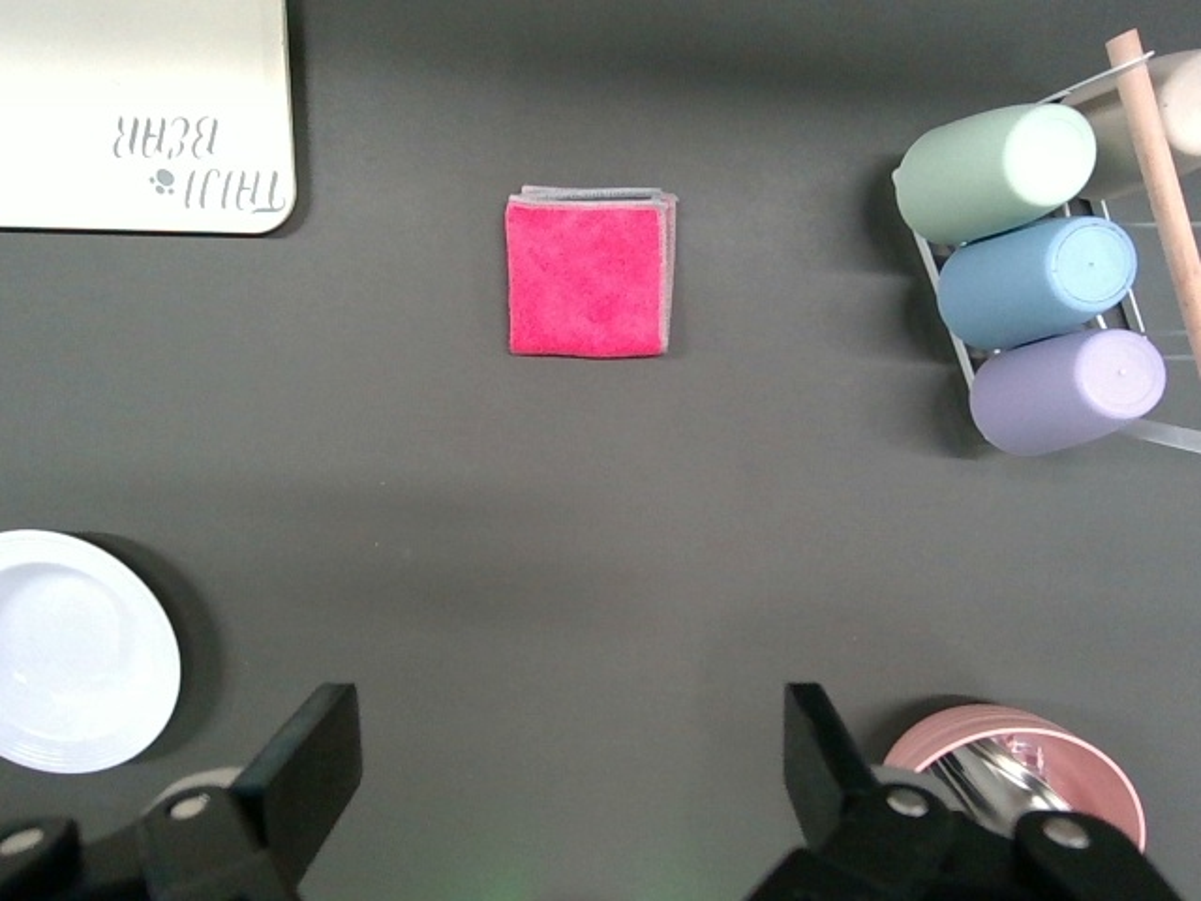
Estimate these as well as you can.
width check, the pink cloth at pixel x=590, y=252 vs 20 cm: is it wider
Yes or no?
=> No.
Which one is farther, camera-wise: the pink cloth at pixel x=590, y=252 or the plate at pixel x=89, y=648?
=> My answer is the plate.
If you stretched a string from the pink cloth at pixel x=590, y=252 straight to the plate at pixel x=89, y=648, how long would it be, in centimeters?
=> About 55.5 cm, straight-line.
